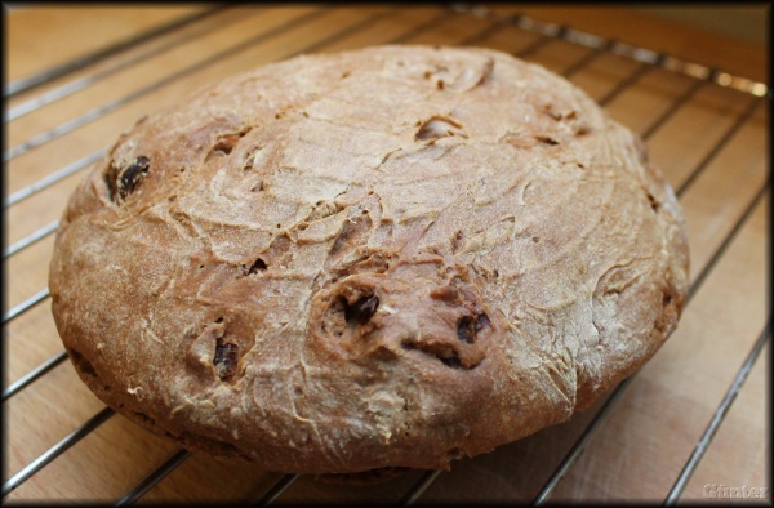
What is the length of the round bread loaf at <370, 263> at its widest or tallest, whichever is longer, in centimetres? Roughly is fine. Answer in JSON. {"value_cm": 21}
